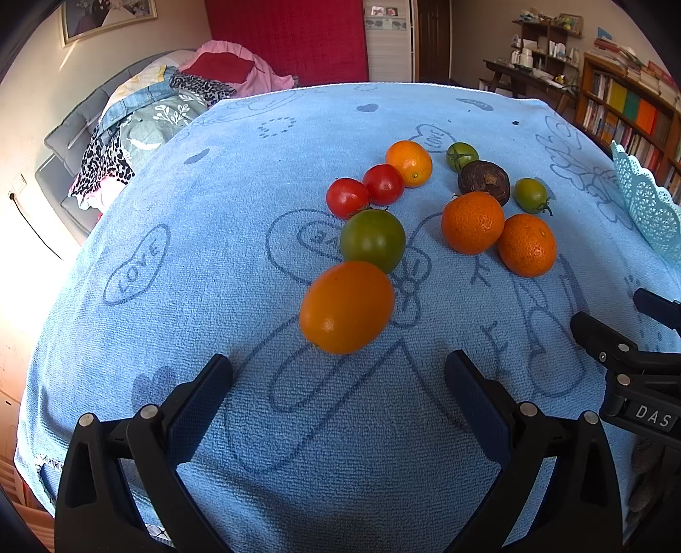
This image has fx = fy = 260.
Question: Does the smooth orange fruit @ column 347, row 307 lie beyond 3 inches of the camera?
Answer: yes

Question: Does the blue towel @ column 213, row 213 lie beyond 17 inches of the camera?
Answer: no

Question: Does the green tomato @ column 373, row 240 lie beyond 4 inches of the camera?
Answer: yes

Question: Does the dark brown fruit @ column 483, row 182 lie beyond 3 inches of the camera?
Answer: yes

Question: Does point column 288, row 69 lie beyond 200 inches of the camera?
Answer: no

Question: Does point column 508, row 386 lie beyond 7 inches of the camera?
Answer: no

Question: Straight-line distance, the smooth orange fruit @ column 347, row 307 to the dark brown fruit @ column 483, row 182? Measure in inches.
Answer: I get 5.5 inches.

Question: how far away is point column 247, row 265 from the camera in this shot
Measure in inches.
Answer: It's 5.8 inches away.

